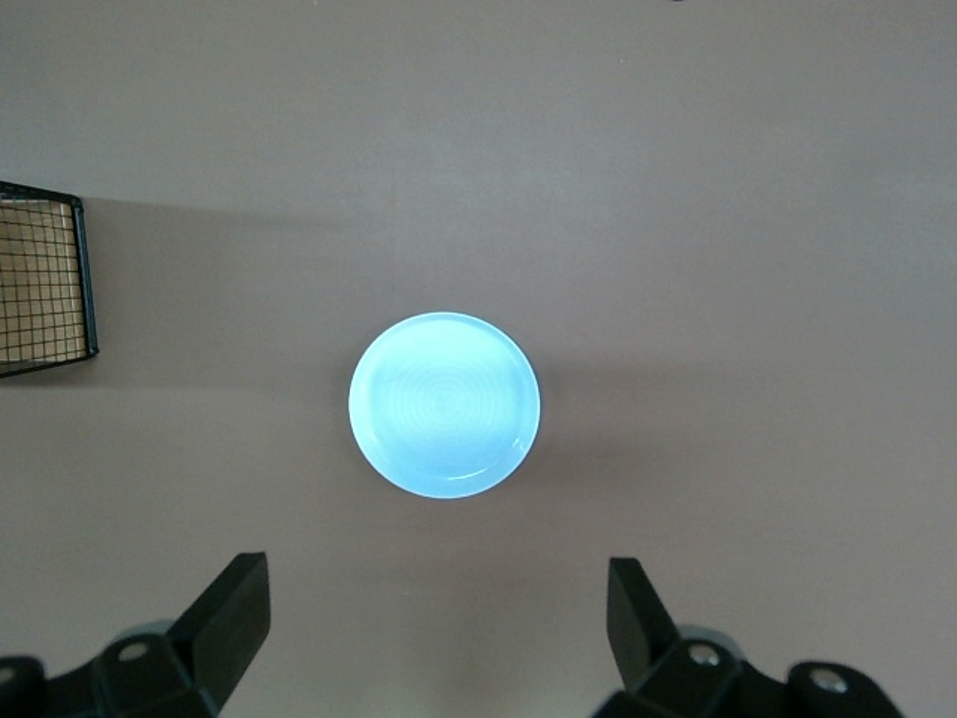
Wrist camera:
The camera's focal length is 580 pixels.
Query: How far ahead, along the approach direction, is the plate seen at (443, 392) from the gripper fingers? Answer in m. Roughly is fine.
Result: Approximately 0.41m
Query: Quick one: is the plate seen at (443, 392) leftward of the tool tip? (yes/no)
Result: Yes
